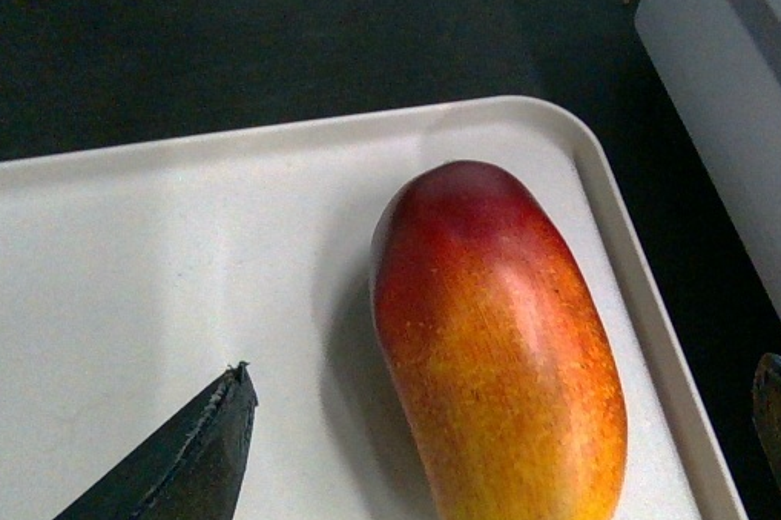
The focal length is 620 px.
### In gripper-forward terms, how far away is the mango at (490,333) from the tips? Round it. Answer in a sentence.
The forward offset of the mango at (490,333) from the gripper's fingertips along the gripper's axis is 4 cm.

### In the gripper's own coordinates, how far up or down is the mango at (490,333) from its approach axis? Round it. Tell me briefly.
Move 2 cm down.

